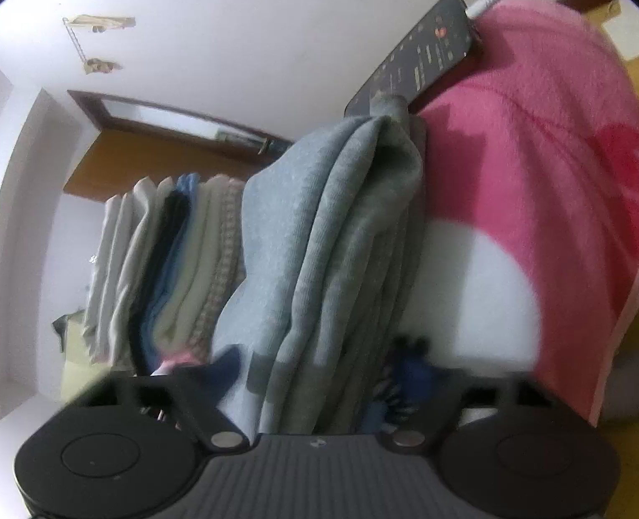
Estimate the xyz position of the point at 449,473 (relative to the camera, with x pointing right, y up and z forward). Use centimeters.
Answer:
(2.5, -4.0, 4.5)

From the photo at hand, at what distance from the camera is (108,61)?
1121 mm

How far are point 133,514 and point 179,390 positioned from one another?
1.73 inches

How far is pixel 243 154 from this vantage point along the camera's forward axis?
8.522 ft

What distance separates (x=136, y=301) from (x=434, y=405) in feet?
0.981

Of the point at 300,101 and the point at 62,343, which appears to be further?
the point at 62,343

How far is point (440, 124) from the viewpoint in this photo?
140 mm

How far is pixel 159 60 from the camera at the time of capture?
118.0 cm

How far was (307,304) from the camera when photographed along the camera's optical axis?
107 mm

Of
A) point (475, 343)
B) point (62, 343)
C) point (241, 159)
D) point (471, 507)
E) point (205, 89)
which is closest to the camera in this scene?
point (471, 507)

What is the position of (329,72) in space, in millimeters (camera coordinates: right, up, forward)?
(46, 837, 1213)

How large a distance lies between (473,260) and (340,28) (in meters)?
1.190

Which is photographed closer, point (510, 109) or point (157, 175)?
point (510, 109)

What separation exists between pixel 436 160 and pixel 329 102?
1494 millimetres

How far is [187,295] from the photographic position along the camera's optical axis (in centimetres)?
28.9

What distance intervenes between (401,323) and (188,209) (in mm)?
251

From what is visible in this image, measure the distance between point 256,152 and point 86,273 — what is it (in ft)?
6.132

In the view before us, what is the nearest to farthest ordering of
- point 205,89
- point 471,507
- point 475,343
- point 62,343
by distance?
point 471,507
point 475,343
point 205,89
point 62,343

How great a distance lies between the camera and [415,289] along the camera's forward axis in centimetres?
14.0

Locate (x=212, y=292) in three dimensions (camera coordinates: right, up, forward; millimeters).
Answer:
(-108, -32, 299)

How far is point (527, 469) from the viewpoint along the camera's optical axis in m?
0.041

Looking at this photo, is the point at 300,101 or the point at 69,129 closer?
the point at 300,101

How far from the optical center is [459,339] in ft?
0.403
